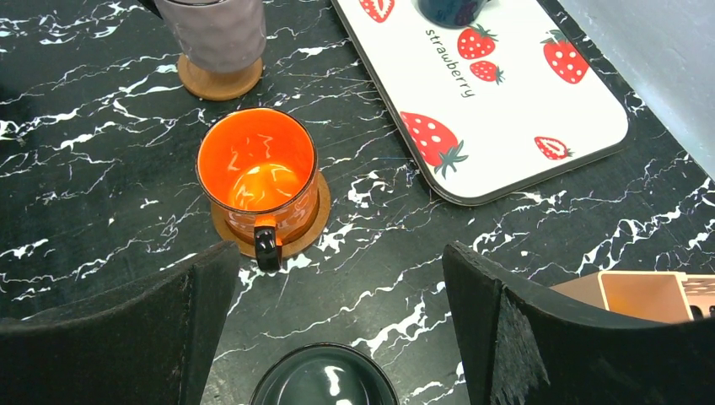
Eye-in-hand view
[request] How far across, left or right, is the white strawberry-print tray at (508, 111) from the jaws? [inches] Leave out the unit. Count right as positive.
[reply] 7.2
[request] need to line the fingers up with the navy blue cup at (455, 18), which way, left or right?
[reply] right
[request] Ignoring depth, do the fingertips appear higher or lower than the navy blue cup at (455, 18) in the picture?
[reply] lower
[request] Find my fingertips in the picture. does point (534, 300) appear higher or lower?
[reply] lower
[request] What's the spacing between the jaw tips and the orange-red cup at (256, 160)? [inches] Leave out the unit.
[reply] 8.1
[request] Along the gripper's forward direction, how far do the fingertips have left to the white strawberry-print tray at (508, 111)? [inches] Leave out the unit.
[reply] 10.5
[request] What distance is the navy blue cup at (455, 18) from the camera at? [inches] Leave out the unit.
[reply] 17.6
